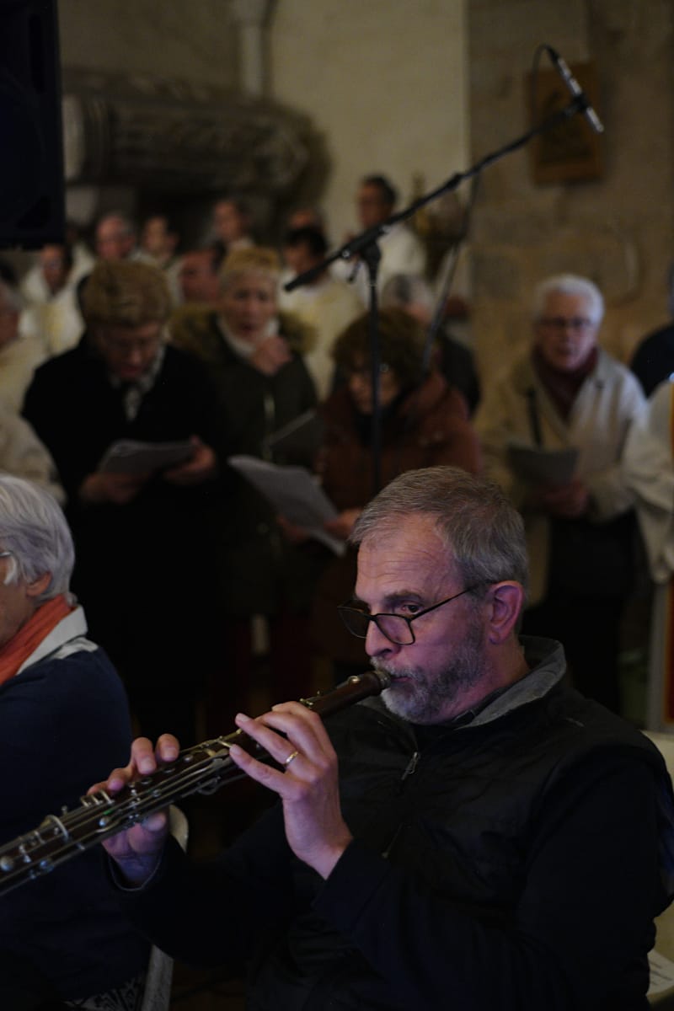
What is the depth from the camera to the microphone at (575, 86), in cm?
308.8
